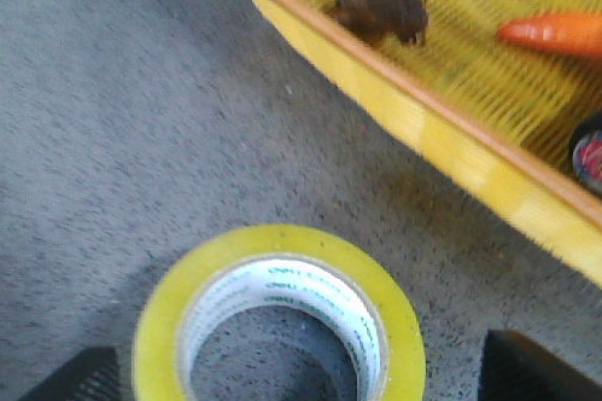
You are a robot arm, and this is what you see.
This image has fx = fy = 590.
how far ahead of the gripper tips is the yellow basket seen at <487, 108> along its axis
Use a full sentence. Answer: The forward offset of the yellow basket seen at <487, 108> from the gripper's fingertips along the tool axis is 260 millimetres.
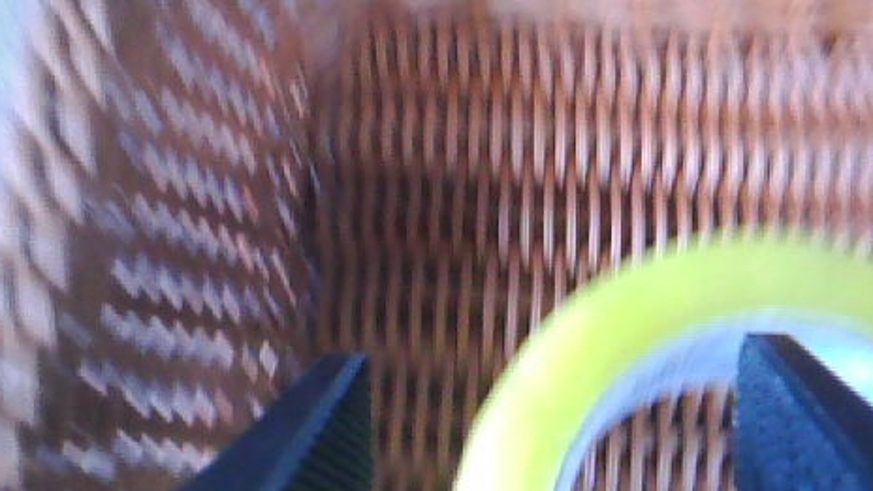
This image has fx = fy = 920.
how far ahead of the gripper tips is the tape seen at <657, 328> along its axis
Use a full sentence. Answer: The forward offset of the tape seen at <657, 328> from the gripper's fingertips along the tool axis is 53 millimetres.
